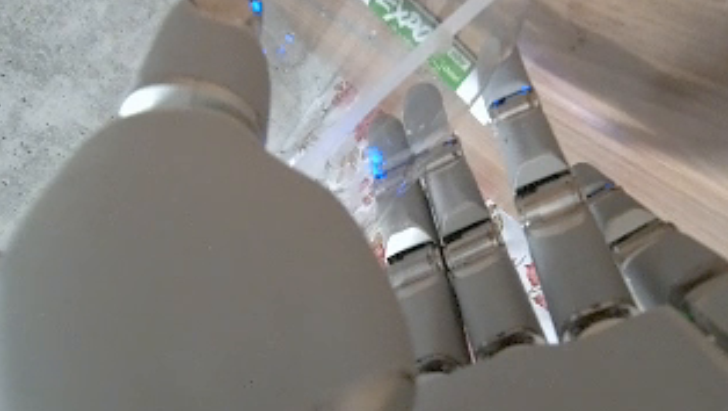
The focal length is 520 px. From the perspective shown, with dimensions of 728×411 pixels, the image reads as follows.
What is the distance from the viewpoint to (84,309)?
0.05m

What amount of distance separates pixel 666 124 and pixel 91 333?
16.7cm

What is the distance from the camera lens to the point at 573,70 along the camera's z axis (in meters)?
0.18

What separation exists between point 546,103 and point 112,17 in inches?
27.27

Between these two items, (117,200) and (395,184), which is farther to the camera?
(395,184)

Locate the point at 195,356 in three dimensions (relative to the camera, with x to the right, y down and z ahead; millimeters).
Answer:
(-16, 13, 51)

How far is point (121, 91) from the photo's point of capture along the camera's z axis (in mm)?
794

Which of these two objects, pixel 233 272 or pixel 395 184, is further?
pixel 395 184

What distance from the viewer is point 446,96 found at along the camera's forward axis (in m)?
0.14

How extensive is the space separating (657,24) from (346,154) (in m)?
0.09

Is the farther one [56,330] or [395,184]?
[395,184]

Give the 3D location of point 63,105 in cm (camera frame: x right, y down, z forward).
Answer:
(-41.6, -12.7, 76.6)

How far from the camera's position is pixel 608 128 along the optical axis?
196 mm

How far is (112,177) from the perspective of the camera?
0.06 meters

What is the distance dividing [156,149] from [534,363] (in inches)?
2.07

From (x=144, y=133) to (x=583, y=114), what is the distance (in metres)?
0.18

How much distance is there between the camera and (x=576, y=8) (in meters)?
0.15

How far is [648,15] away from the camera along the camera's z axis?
12.7cm

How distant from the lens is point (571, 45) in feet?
0.56

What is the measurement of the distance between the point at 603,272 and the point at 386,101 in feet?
0.22

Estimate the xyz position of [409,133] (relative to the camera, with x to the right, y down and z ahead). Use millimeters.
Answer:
(13, -18, 138)
